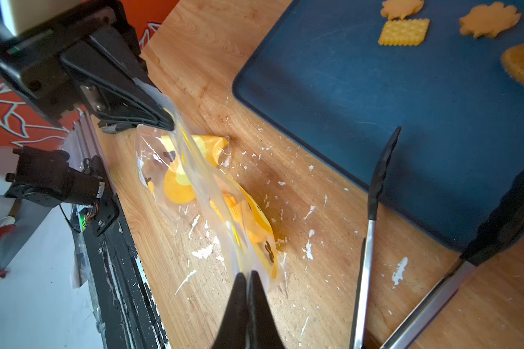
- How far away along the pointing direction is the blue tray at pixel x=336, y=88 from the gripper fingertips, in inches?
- Something like 9.4 in.
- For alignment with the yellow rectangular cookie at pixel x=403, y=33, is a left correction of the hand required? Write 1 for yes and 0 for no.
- 0
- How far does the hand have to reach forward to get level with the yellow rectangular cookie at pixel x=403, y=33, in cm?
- It's 23.9 cm.
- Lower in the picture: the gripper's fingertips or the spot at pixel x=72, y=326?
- The spot at pixel x=72, y=326 is lower in the picture.
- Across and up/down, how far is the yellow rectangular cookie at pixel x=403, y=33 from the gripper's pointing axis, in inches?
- It's 7.8 in to the right and 4.8 in up in the gripper's frame.
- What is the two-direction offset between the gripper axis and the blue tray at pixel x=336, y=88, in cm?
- To line the gripper up with the blue tray at pixel x=336, y=88 in its own frame, it should move 12.5 cm to the right and 6.1 cm up.
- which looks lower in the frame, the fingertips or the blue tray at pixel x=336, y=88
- The fingertips are lower in the frame.
